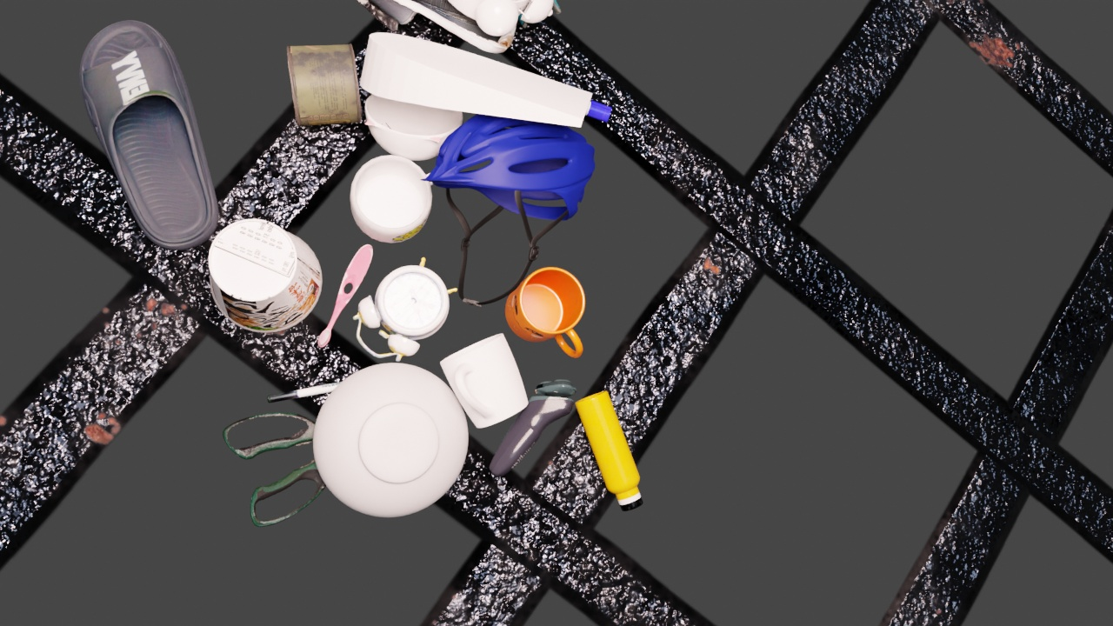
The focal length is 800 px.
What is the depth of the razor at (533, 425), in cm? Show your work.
Edge pixels: (489, 469), (574, 386)
Real span across the view ≈ 14.2 cm
Span in pixels = sqrt((574 - 489)^2 + (469 - 386)^2) = 119 px
Distance from the camera = focal length * real span / span in pixels = 800 * 14.2 / 119 = 95.5 cm
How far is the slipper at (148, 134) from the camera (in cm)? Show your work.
Edge pixels: (113, 23), (189, 249)
Real span across the view ≈ 26.4 cm
Span in pixels = sqrt((189 - 113)^2 + (249 - 23)^2) = 238 px
Distance from the camera = focal length * real span / span in pixels = 800 * 26.4 / 238 = 88.7 cm
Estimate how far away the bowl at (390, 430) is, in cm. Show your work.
Edge pixels: (311, 440), (468, 440)
Real span across the view ≈ 17.6 cm
Span in pixels = 468 - 311 = 157 px
Distance from the camera = focal length * real span / span in pixels = 800 * 17.6 / 157 = 89.7 cm
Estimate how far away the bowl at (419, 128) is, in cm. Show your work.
Edge pixels: (364, 106), (461, 125)
Real span across the view ≈ 11.8 cm
Span in pixels = sqrt((461 - 364)^2 + (125 - 106)^2) = 99 px
Distance from the camera = focal length * real span / span in pixels = 800 * 11.8 / 99 = 95.4 cm
